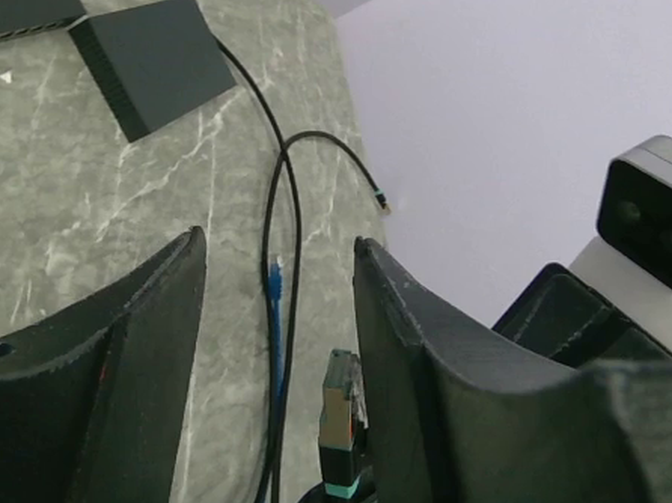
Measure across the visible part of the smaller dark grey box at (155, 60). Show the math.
True size ≈ 9.6 cm
Edges: (128, 9), (184, 113)
Size in pixels = sqrt((184 - 128)^2 + (113 - 9)^2) = 118 px
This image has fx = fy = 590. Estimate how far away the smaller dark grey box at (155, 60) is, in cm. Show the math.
Depth = focal length * true size / size in pixels = 590 * 9.6 / 118 = 48.0 cm
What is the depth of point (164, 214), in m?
0.487
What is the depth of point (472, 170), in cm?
85.7
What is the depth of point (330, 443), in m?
0.147
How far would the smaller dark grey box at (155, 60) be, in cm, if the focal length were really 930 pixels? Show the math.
Depth = focal length * true size / size in pixels = 930 * 9.6 / 118 = 75.7 cm
